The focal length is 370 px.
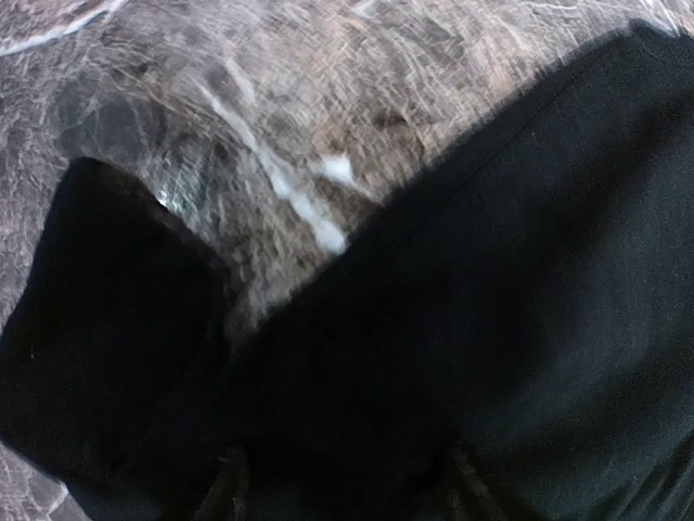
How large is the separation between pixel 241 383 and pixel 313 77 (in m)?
0.087

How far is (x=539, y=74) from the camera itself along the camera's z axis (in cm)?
10.8

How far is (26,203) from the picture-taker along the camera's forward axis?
8.8cm

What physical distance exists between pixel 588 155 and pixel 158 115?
140mm

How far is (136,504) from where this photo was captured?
8.4cm

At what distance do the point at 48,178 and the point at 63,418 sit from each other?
0.241 ft

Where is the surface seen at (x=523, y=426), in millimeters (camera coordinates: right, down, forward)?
(57, 50, 97)

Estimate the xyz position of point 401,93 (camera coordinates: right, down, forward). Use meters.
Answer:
(0.019, -0.050, 0.102)

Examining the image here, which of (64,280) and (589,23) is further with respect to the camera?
(589,23)

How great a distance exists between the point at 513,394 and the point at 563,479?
4.7cm

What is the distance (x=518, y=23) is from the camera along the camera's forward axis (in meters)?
0.106

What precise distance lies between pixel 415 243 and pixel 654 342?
109mm

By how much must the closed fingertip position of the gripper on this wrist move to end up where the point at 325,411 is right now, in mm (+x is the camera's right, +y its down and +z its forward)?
(-6, -14, 1)

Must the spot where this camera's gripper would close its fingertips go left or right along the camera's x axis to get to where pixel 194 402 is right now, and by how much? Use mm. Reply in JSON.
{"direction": "left", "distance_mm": 41}

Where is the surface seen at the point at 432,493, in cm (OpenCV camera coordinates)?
(2.8, 6.9, 9.5)

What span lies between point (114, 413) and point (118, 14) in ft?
0.405

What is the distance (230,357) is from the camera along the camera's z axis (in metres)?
0.095

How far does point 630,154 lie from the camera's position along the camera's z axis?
10.7 cm

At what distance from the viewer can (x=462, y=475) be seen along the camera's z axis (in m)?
0.073

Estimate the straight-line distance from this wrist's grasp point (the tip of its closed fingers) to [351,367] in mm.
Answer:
26

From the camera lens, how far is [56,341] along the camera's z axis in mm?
87

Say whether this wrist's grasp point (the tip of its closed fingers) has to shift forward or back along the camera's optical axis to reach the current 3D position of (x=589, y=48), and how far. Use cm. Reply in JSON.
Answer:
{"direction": "forward", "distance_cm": 1.9}

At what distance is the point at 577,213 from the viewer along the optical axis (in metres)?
0.102

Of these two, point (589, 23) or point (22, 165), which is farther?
point (589, 23)
